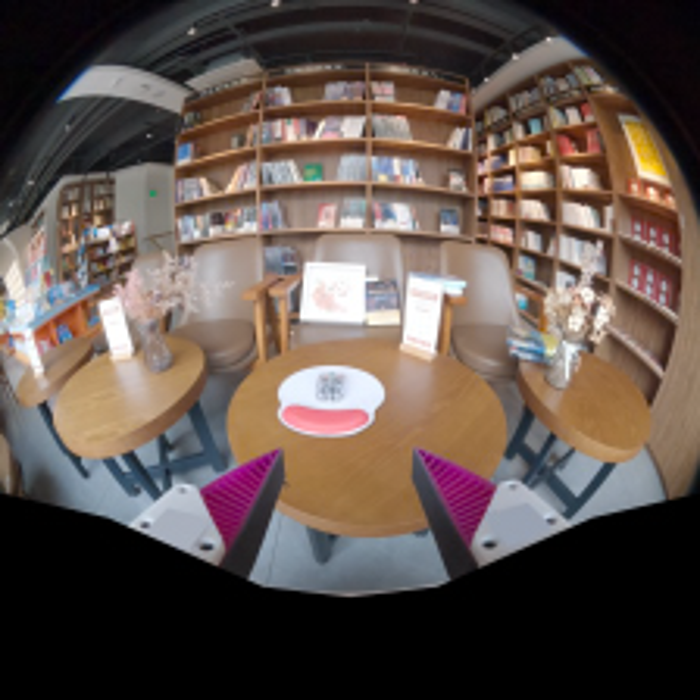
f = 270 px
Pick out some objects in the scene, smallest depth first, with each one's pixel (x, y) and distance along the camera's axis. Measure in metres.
white red mouse pad: [301, 410]; 0.538 m
glass flower vase: [567, 360]; 0.565 m
glass flower vase: [157, 357]; 0.629 m
white sign stand: [423, 298]; 0.715 m
brown leather chair: [229, 326]; 1.237 m
book: [382, 298]; 1.269 m
brown leather chair: [479, 326]; 1.275 m
framed picture: [332, 292]; 1.287 m
brown leather chair: [379, 254]; 1.323 m
book: [185, 151]; 1.571 m
book: [454, 179]; 1.846 m
book: [314, 170]; 1.946 m
book: [448, 220]; 2.063 m
book: [326, 210]; 2.179 m

